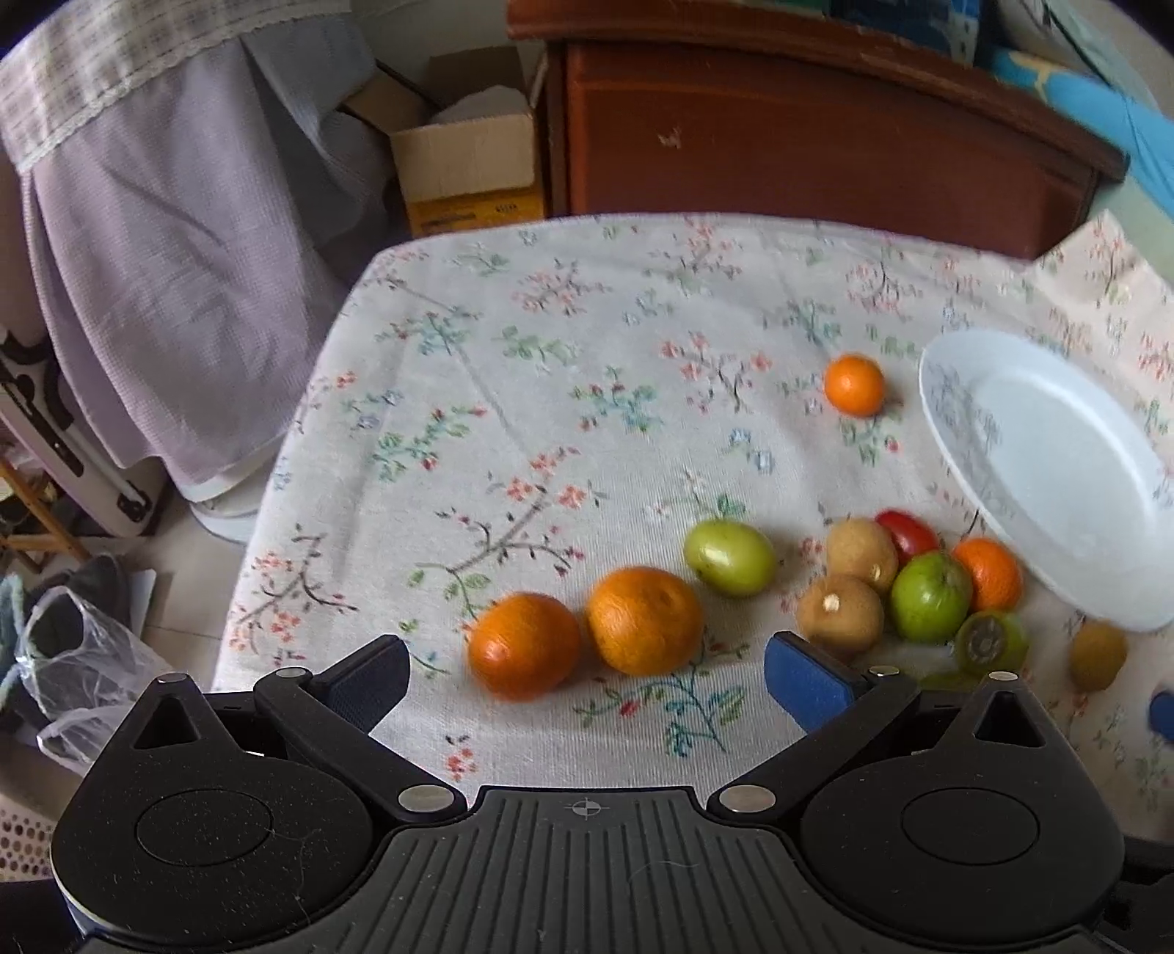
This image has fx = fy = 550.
depth of the brown fruit at pixel (x=841, y=610) - 0.15 meters.
the orange at pixel (x=646, y=617) breadth - 0.03 meters.
deeper object, the red tomato vs the white plate - The white plate.
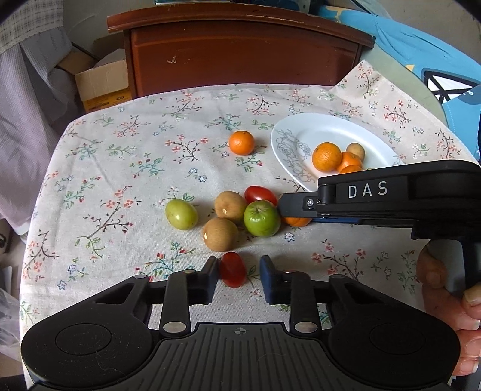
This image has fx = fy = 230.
depth of the green fruit at pixel (x=261, y=216) - 0.17 meters.
the small orange at pixel (x=241, y=141) breadth - 0.03 meters.
deeper object, the small red tomato at pixel (x=254, y=193) vs the small orange at pixel (x=241, y=141) - The small orange.
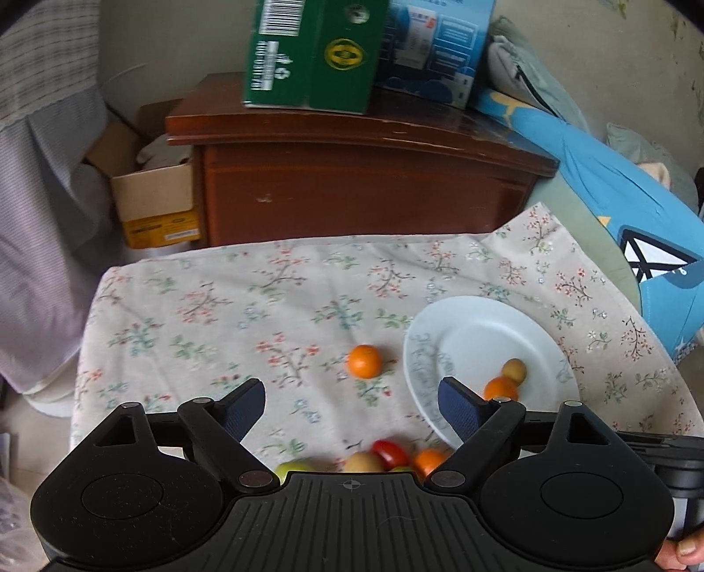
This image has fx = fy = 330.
depth of the cardboard box at pixel (x=313, y=52) - 0.22 meters.
deeper object, the white plate vs the red tomato - The white plate.
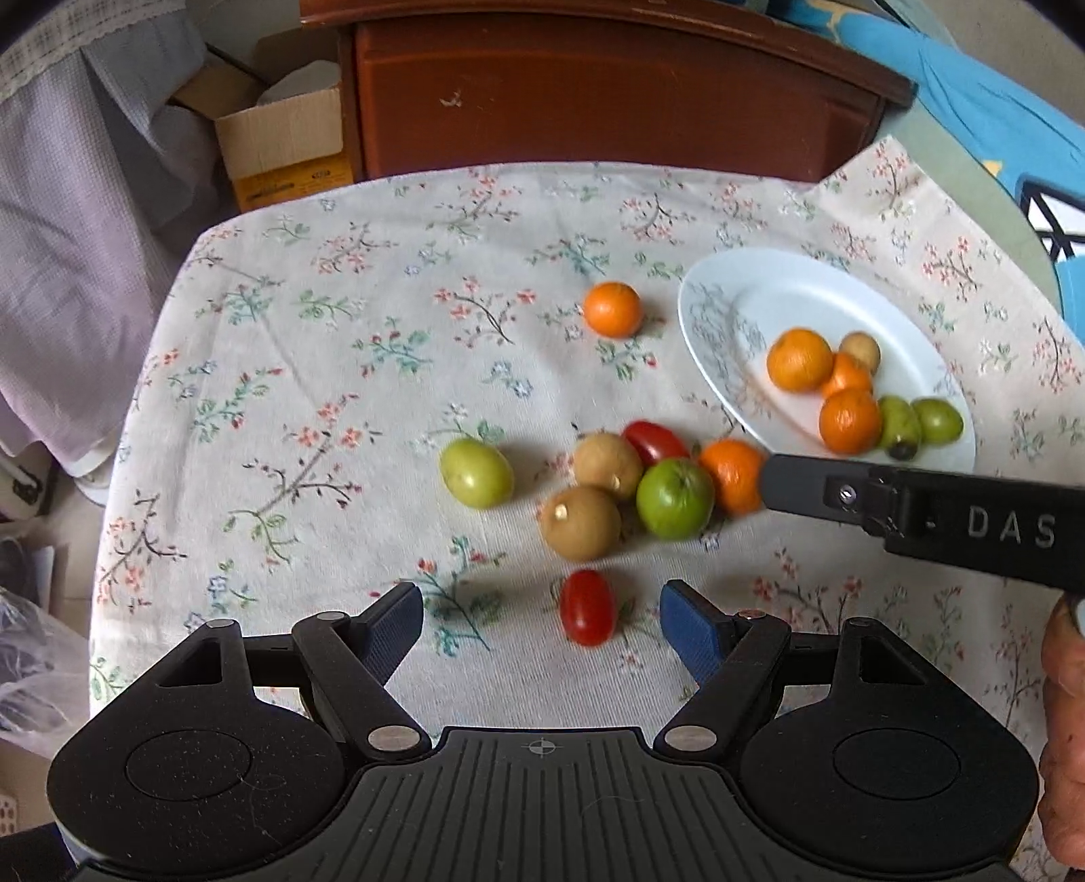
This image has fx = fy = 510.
depth of the green apple at pixel (x=676, y=494) - 0.17 meters.
deeper object, the small red tomato at pixel (x=585, y=604) vs the small orange at pixel (x=612, y=304) - The small orange.
